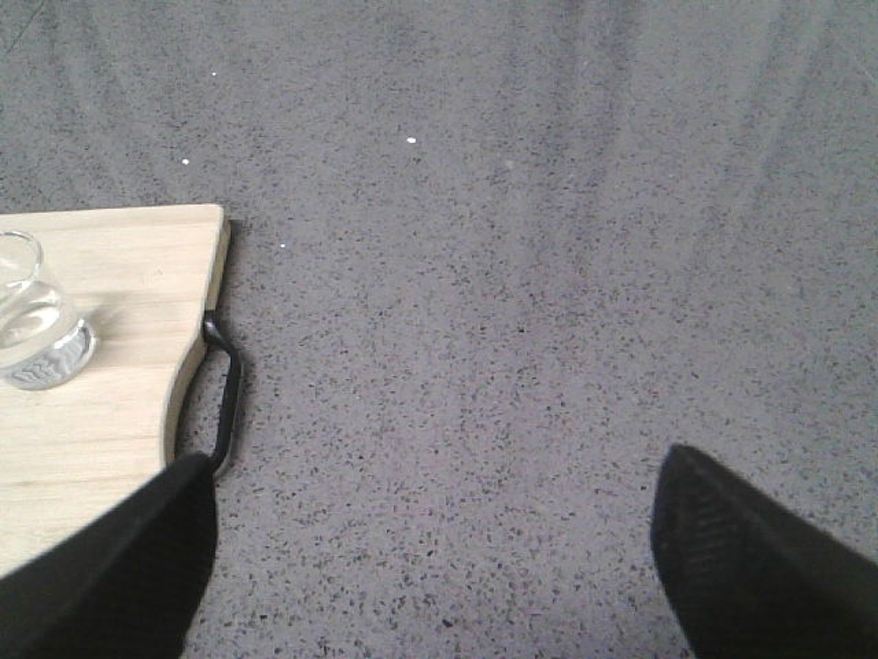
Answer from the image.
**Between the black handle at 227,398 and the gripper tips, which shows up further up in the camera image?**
the black handle at 227,398

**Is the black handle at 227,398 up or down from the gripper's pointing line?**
down

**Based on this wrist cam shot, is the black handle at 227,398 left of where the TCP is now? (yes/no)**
yes

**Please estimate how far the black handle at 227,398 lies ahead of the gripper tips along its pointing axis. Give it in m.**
0.190 meters

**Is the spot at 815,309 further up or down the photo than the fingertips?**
up

